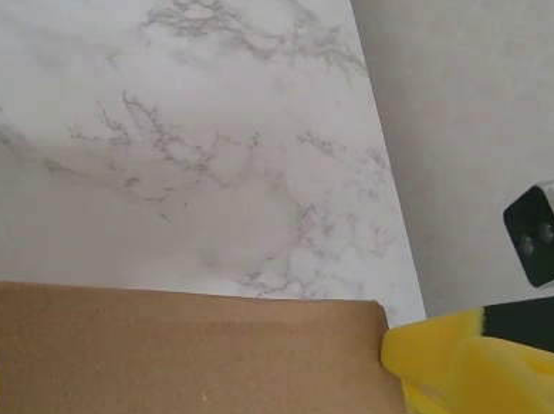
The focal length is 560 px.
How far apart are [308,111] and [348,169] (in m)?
0.081

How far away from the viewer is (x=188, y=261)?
1.244 feet

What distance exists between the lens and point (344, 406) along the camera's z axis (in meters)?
0.196

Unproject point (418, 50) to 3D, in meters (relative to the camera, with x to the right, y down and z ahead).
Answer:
(0.184, -0.207, 0.747)

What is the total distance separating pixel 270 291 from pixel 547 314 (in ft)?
0.871

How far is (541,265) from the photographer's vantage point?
0.264m

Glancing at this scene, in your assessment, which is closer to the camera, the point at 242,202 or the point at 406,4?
the point at 242,202

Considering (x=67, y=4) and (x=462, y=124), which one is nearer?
(x=67, y=4)

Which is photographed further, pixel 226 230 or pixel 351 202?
pixel 351 202

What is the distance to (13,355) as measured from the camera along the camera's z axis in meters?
0.107

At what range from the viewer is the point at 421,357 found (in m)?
0.208

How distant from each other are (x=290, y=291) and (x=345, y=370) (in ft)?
0.871

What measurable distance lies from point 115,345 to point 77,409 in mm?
17

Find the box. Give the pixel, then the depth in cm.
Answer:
(191, 390), 14.3 cm

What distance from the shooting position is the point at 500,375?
84 millimetres

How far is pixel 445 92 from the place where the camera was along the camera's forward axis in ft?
2.384

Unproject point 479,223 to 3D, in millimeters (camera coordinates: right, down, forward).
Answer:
(243, 19, 703)

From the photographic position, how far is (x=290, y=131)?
20.89 inches
